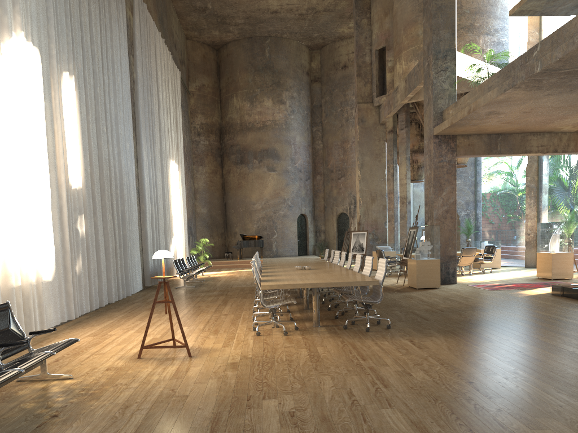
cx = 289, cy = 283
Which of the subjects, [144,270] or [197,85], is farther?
[197,85]

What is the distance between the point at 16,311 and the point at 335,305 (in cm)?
538

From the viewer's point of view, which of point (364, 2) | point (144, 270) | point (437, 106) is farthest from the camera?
point (364, 2)

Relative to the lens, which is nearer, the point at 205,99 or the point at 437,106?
the point at 437,106

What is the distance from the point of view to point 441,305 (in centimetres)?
933

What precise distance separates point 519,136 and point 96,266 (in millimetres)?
10766

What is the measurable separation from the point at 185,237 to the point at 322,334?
15268 mm

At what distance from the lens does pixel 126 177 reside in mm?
12390

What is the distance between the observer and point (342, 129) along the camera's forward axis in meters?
26.3

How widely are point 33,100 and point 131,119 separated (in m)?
5.93

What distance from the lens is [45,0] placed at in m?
8.15

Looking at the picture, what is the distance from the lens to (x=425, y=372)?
16.2ft

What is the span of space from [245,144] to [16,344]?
22758 millimetres

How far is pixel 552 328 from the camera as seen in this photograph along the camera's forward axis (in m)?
6.84

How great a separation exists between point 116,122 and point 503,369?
10329 millimetres

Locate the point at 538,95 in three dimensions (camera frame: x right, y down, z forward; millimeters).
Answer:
(4633, -3498, 9223)

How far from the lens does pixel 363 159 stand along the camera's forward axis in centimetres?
1954

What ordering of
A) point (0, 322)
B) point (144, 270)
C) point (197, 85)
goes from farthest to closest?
1. point (197, 85)
2. point (144, 270)
3. point (0, 322)

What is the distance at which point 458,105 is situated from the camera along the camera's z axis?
38.1 feet

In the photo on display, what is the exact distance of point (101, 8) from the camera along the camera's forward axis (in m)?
11.0

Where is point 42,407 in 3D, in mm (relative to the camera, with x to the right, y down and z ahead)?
(-2122, 1065, 4262)

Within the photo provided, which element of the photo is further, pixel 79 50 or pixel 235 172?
pixel 235 172

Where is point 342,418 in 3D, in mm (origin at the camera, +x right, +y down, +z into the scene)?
(406, 1025, 3774)
